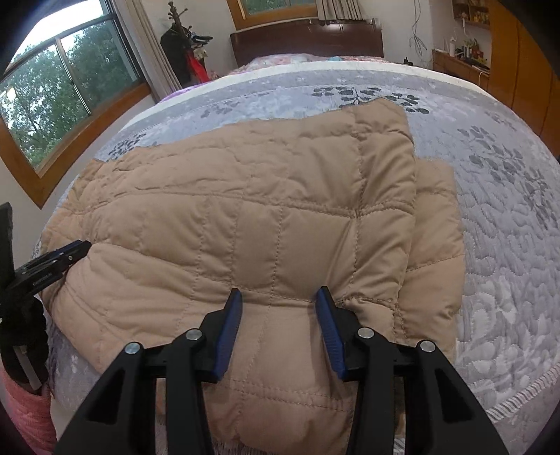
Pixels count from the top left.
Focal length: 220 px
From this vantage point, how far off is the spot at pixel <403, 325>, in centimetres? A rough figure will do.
9
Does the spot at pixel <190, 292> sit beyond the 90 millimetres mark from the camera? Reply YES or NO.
YES.
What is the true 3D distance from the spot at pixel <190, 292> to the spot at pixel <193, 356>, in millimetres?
66
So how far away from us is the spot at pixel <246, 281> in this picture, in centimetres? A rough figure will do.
12
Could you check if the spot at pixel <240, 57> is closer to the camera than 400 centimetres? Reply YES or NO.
YES.
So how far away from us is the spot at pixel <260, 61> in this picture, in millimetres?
1764
